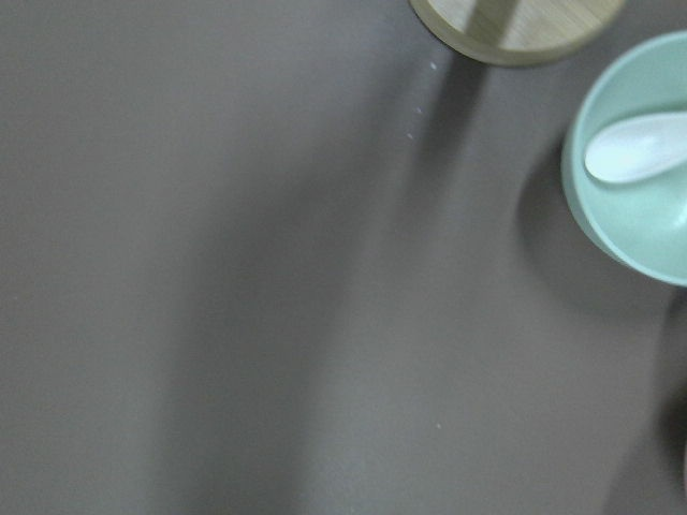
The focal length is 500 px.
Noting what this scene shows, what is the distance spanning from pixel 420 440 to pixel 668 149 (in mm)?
230

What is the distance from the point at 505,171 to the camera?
1.020 feet

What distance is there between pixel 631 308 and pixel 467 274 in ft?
0.343

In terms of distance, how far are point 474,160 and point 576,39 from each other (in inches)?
3.69

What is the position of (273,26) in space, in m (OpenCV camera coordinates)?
(-0.045, -0.145, 0.313)

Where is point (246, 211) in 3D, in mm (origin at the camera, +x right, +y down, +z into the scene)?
(-62, -28, 312)

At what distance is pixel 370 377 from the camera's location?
310mm

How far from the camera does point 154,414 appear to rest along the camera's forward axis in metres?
0.311

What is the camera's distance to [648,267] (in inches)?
10.54

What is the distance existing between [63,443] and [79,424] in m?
0.016

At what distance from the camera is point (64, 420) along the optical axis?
12.24 inches

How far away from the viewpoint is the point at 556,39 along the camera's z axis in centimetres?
30.0

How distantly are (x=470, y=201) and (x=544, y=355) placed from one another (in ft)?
0.351

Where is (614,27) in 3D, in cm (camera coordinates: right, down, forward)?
(16.9, -14.3, 30.9)

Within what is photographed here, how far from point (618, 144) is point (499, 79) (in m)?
0.081

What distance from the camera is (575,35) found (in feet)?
0.985

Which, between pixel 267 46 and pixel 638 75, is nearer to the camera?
pixel 638 75

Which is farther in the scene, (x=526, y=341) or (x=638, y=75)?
(x=526, y=341)

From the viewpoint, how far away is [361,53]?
1.026 feet

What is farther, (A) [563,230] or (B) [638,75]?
(A) [563,230]

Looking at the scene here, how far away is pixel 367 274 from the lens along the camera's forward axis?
31.1 centimetres
